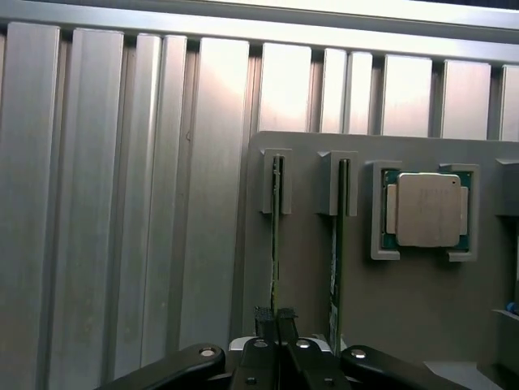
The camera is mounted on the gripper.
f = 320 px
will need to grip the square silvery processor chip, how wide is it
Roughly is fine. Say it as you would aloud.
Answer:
Thirty-eight millimetres.
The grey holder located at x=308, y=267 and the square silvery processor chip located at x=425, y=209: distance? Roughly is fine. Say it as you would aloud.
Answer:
Seventy-six millimetres.
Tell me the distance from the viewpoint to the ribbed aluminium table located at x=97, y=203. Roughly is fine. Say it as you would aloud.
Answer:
One hundred ninety-eight millimetres.
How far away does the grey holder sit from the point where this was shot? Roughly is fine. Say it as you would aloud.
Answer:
One hundred ninety-five millimetres.
